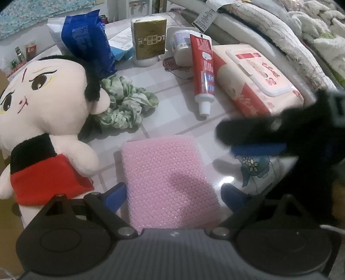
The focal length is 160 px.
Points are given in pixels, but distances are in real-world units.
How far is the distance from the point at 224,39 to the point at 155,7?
138.0cm

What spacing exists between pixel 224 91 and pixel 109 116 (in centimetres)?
18.1

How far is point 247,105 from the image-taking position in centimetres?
20.6

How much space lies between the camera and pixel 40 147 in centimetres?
10.2

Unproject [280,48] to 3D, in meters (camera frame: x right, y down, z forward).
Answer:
(0.198, -0.181, 0.207)

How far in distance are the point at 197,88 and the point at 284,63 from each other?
0.590 feet

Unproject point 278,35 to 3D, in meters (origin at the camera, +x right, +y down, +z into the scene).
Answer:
(0.199, -0.210, 0.203)

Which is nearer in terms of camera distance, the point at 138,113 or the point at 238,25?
the point at 138,113

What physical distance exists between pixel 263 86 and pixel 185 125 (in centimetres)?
12.7

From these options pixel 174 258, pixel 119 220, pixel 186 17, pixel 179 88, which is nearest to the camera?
pixel 174 258

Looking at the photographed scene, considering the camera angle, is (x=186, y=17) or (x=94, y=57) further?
(x=186, y=17)

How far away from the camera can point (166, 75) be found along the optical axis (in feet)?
0.826

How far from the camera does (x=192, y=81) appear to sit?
0.249 meters

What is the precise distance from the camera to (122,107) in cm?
18.9

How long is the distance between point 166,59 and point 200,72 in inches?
4.05

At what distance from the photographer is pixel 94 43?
15.6 centimetres

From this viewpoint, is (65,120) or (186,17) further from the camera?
(186,17)

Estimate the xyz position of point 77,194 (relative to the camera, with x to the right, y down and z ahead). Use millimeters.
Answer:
(-83, 42, 118)

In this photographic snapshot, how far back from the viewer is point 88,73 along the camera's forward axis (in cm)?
14.7

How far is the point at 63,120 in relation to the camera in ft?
0.388

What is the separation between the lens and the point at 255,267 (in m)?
0.035

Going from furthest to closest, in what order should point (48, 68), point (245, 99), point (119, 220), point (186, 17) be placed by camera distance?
point (186, 17) > point (245, 99) > point (48, 68) > point (119, 220)

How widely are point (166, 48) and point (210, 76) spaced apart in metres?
0.138
